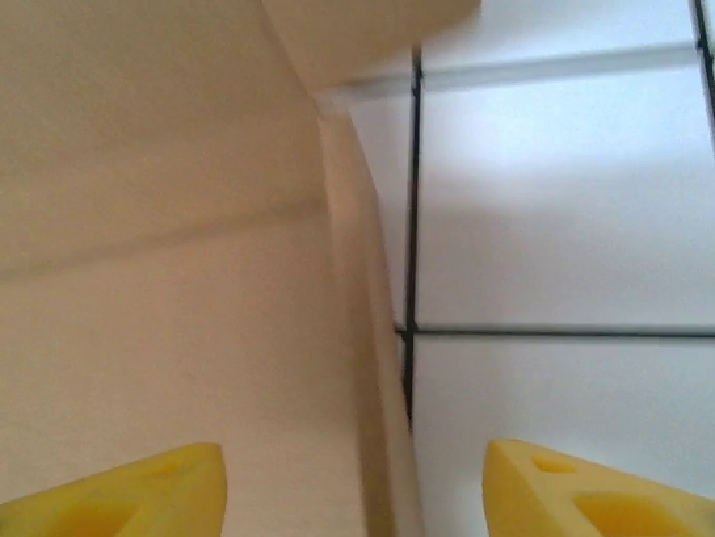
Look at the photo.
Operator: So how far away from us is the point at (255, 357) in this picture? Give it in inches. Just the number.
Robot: 7.3
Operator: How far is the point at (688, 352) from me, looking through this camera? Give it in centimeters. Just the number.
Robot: 15.3
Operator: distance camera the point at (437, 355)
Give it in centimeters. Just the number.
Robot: 17.0
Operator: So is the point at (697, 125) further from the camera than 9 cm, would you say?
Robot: yes
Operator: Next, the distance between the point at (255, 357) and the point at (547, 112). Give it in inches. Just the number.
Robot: 5.4
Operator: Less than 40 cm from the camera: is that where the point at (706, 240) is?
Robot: yes
